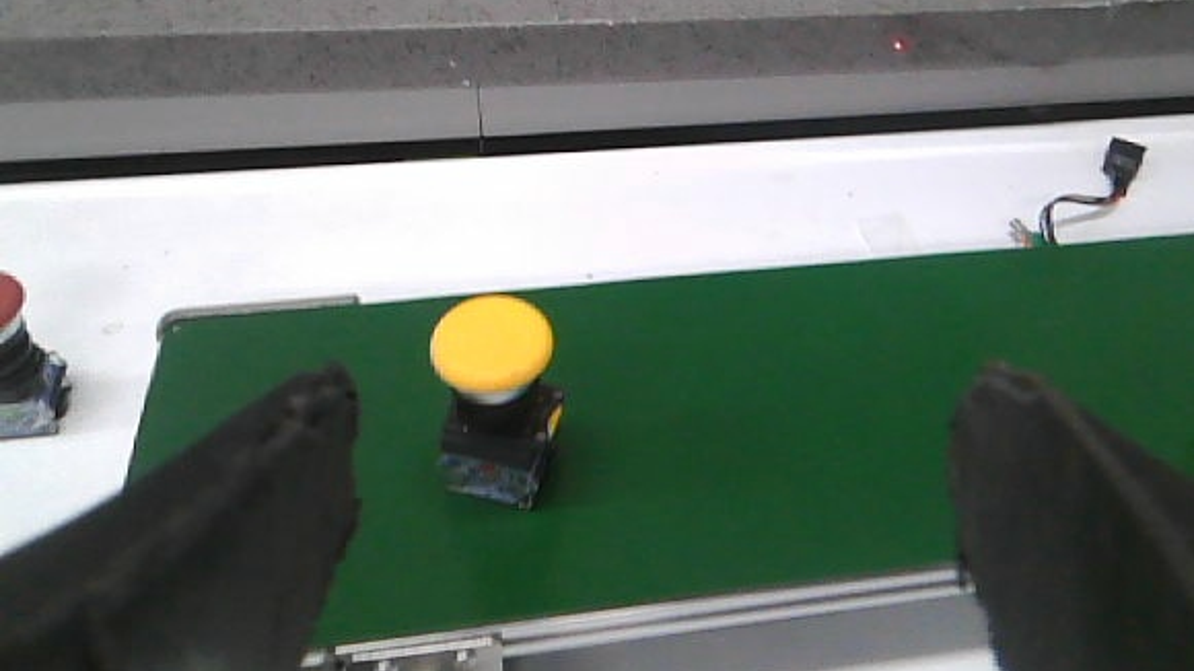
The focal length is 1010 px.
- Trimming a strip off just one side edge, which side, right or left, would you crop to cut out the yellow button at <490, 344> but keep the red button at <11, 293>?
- right
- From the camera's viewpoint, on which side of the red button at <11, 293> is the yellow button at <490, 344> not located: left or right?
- left
